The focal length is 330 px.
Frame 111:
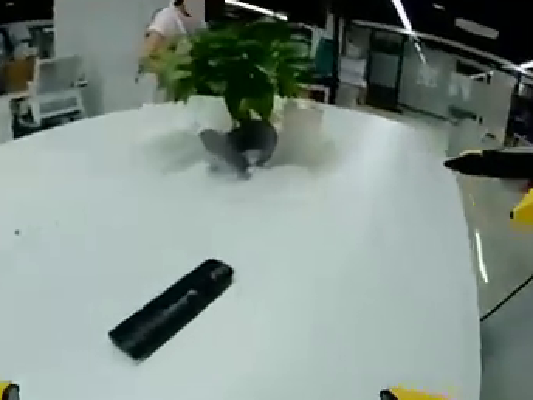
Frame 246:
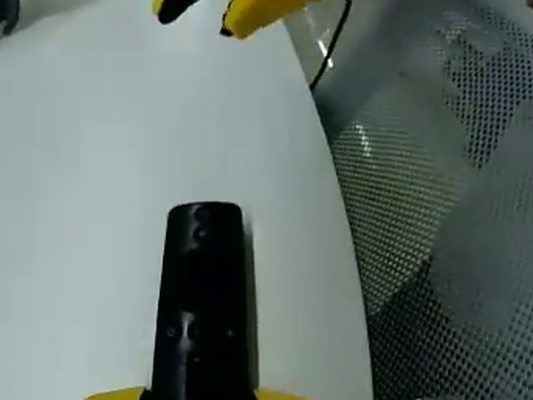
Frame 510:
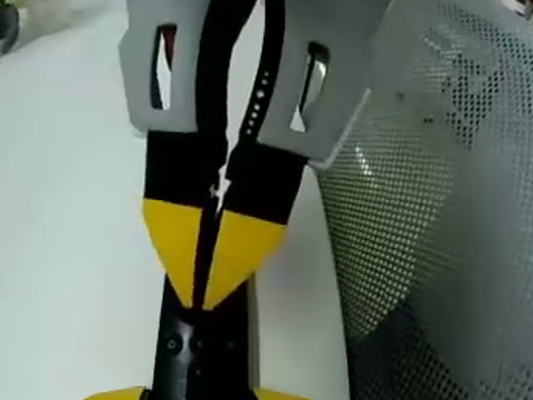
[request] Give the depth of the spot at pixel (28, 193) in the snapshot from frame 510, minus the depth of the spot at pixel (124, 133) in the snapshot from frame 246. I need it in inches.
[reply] -1.4
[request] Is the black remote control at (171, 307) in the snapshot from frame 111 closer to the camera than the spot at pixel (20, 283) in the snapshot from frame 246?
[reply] no
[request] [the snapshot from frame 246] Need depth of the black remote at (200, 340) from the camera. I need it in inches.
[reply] 4.5
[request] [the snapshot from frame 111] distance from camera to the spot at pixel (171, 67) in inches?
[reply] 24.1
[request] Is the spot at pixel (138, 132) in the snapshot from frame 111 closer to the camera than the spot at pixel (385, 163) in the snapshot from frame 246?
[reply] no
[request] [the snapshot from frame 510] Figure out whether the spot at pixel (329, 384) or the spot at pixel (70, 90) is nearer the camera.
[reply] spot at pixel (329, 384)
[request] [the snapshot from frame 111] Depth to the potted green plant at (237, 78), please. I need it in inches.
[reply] 25.1
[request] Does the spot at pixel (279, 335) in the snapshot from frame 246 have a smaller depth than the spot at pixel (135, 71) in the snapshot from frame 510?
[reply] no
